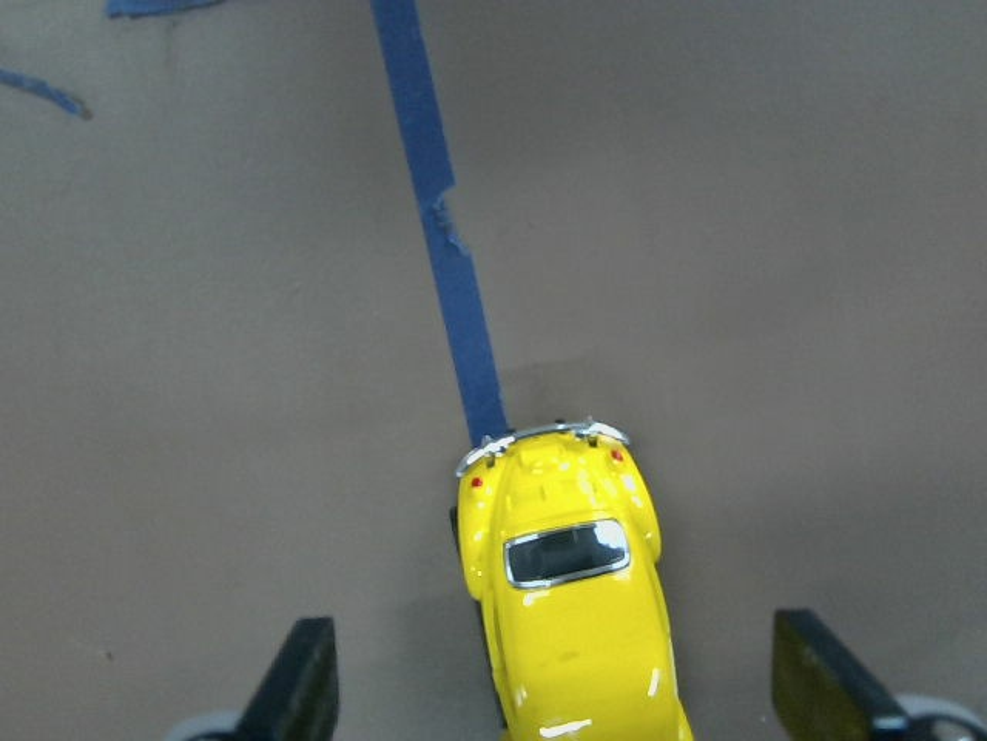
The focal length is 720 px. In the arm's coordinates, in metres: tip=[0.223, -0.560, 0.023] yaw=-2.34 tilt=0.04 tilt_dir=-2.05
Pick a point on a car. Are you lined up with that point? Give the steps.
Car: pixel (557, 521)
Spot straight below the gripper: (549, 629)
Gap right in the image ≈ 0.002 m
Gap up in the image ≈ 0.023 m
Image right, in the arm's axes = (cos(yaw), sin(yaw)) = (cos(-2.34), sin(-2.34)) = (-0.696, -0.718)
Image up, in the arm's axes = (-sin(yaw), cos(yaw)) = (0.718, -0.696)
Move = gap right × image right + gap up × image up = 0.002 × (-0.696, -0.718) + 0.023 × (0.718, -0.696) = (0.015, -0.017) m
Target = tip + move = (0.223, -0.560) + (0.015, -0.017) = (0.238, -0.577) m
Distance to move = √(0.015² + (-0.017)²) = 0.023 m
Lined up (within 0.02 m)? 0.023 ≥ 0.02, so no
